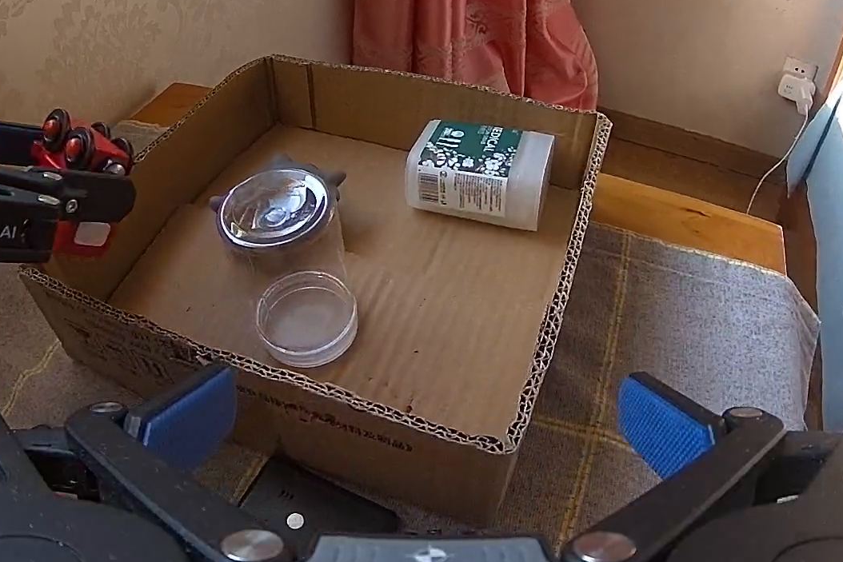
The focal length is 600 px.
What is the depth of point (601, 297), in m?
0.347
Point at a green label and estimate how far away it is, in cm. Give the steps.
Position in the image: (482, 176)
Edges: (420, 155), (509, 174)
Span in the image = √((509 - 420)² + (174 - 155)²) = 91 px
Actual span ≈ 5.4 cm
Distance = focal length × actual span / span in the image = 600 × 5.4 / 91 = 35.6 cm
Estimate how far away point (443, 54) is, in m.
0.893
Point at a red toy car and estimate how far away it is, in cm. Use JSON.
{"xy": [78, 152], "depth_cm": 20.2}
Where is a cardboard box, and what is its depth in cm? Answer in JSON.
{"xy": [562, 296], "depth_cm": 24.5}
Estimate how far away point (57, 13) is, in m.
0.388
